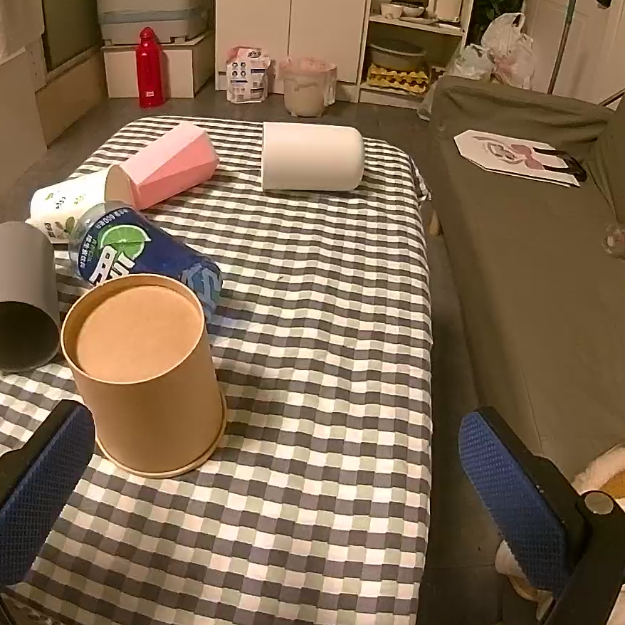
Would a gripper starting at the right edge of the image have less or more risk of hitting the smooth grey cup at (11, 292) than one at the left edge?
a) more b) less
-> b
Which way in the image would the white cup at (310, 157) need to slide to cover the blue-labelled bottle at (146, 260), left or right?
a) left b) right
-> a
Starting at the camera, which would the arm touch after the shorter straight move, the white cup at (310, 157) or the smooth grey cup at (11, 292)?
a) the smooth grey cup b) the white cup
-> a
In a copy of this image mirrored left-to-right, is the brown paper cup at (142, 379) to the left or right of the white cup at (310, 157)?
a) left b) right
-> b
Suppose a depth-based mist overlay is applied to the picture. Which of the white cup at (310, 157) or the smooth grey cup at (11, 292) would be hidden more by the mist?
a) the white cup b) the smooth grey cup
-> a
Suppose the faceted pink cup at (172, 164) stays put and the smooth grey cup at (11, 292) gets nudged away from it. Seen from the camera, does the smooth grey cup at (11, 292) slide right or left?
a) right b) left
-> b
